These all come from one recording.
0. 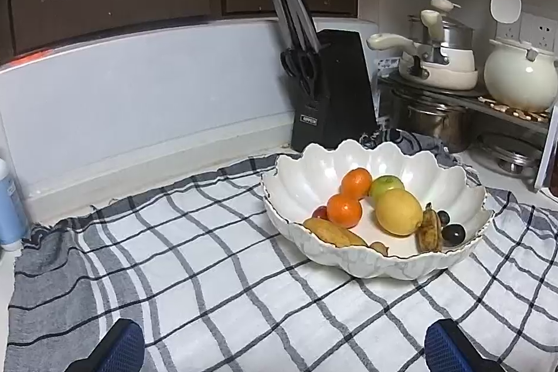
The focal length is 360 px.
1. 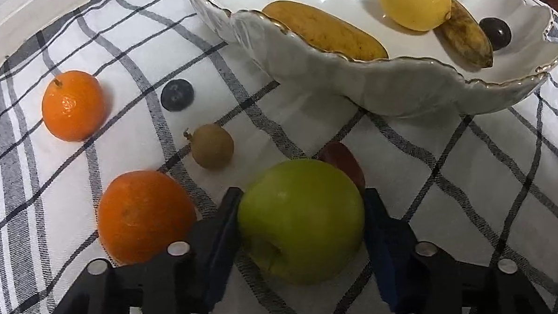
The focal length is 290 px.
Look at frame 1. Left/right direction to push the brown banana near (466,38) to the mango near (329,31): left.
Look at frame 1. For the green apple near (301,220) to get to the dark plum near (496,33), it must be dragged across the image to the right.
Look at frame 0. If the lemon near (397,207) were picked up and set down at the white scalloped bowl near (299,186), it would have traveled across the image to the left.
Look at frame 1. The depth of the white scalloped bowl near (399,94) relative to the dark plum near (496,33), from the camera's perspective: closer.
